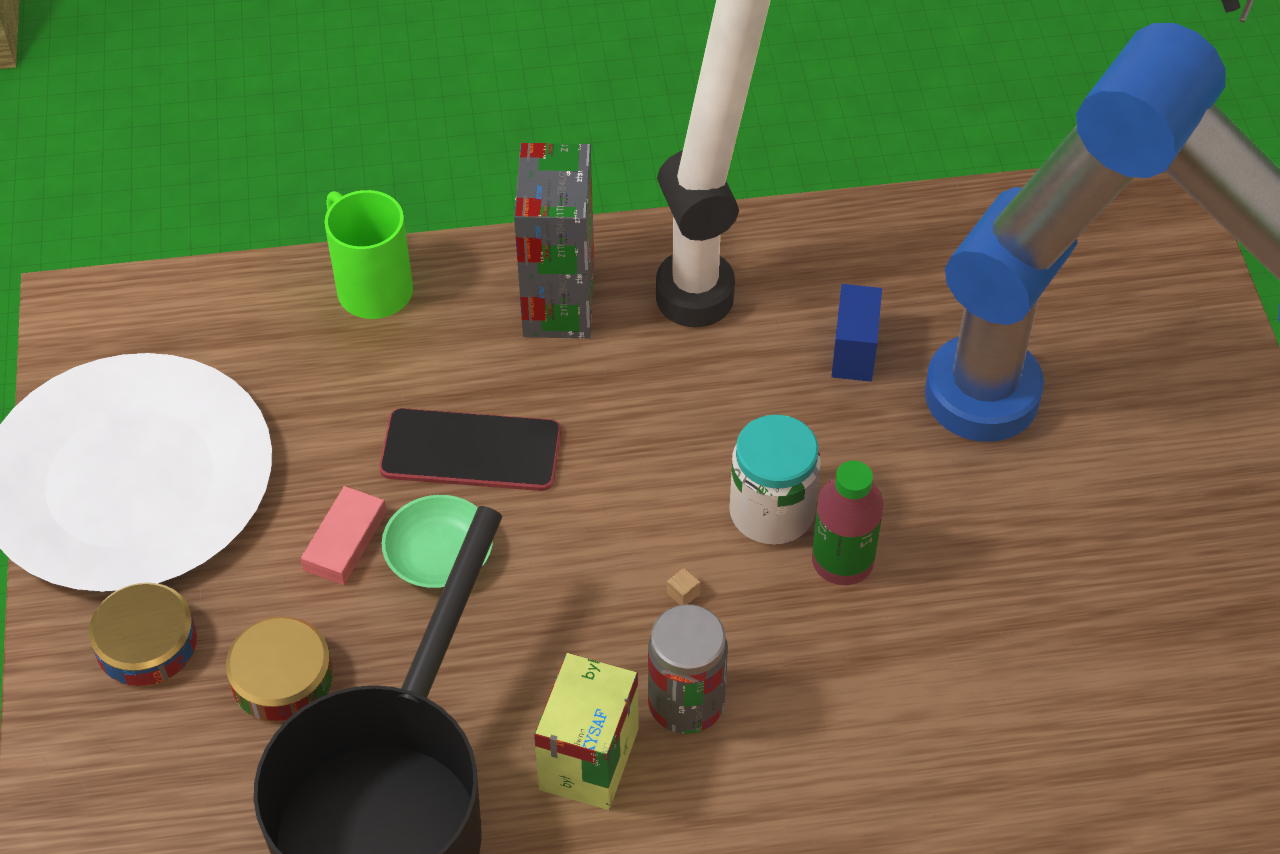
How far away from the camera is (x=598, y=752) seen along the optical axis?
1.64 metres

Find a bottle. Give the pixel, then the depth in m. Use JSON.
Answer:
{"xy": [847, 525], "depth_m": 1.771}

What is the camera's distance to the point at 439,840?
1.70 meters

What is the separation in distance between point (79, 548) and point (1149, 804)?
929mm

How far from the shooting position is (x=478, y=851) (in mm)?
1687

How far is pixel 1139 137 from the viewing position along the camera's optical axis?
1.56m

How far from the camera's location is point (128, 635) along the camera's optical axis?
1.77 m

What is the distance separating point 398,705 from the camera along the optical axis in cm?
169.1

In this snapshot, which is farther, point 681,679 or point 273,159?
point 273,159

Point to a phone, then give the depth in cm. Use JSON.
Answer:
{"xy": [471, 449], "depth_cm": 191.9}

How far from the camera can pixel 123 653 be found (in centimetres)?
176.4

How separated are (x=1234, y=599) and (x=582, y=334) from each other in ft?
2.08

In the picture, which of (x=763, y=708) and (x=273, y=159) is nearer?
(x=763, y=708)

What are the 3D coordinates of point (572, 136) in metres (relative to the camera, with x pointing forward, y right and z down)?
(3.011, -0.095, -0.409)

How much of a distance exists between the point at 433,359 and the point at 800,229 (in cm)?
38.4

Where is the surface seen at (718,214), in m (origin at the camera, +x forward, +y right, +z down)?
(1.896, 0.070, -0.188)

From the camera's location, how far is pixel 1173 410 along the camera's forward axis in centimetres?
195.3

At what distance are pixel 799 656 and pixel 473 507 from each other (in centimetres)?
31.3
